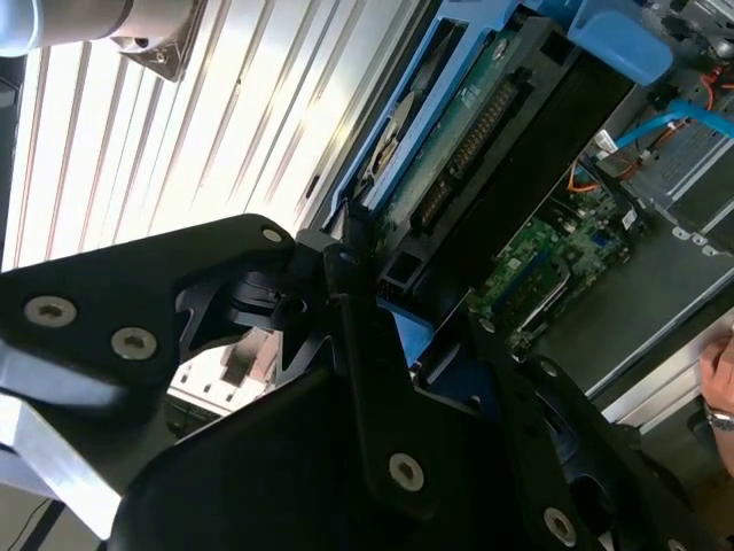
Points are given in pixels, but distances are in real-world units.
[INFO] point-to-point distance the point at <491, 91>–the point at <403, 20>: 409 mm.
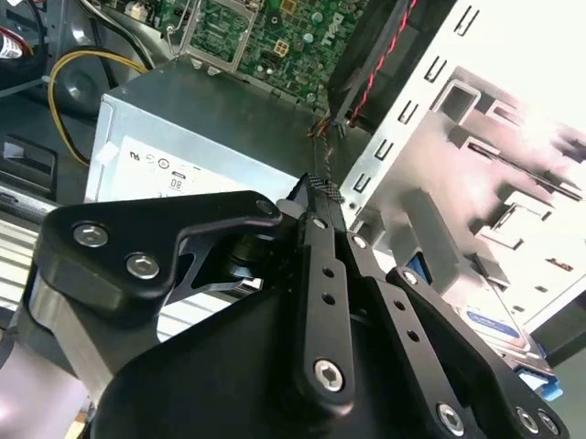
[INFO] point-to-point distance the point at <379, 125>–the point at <338, 307>: 124 mm.
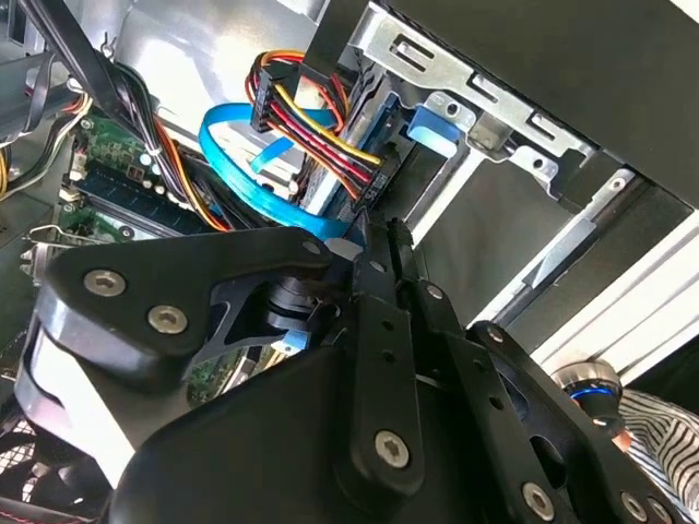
[INFO] point-to-point distance the point at <513, 147>–the point at <496, 353>: 71 mm.
